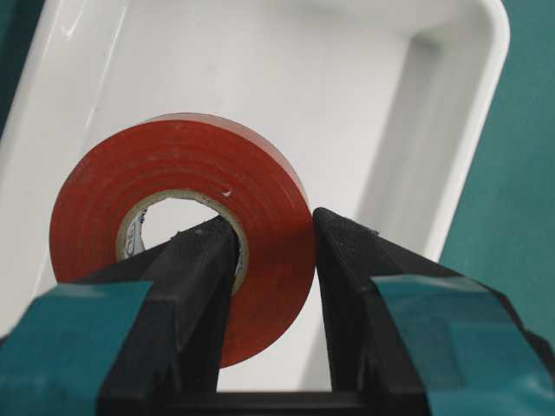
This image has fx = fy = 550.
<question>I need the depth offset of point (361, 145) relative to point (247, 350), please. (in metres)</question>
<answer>In this image, point (361, 145) is behind point (247, 350) by roughly 0.154 metres.</answer>
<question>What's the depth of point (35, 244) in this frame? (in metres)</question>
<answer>From the look of it, point (35, 244) is 0.304 metres from the camera.</answer>
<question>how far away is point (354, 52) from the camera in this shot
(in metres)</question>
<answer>In this image, the depth of point (354, 52) is roughly 0.311 metres.</answer>
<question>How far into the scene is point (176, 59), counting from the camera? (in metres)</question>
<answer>In camera coordinates, point (176, 59) has a depth of 0.312 metres.</answer>
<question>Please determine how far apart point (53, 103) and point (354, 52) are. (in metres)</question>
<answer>The vector from point (53, 103) to point (354, 52) has a length of 0.165 metres.</answer>
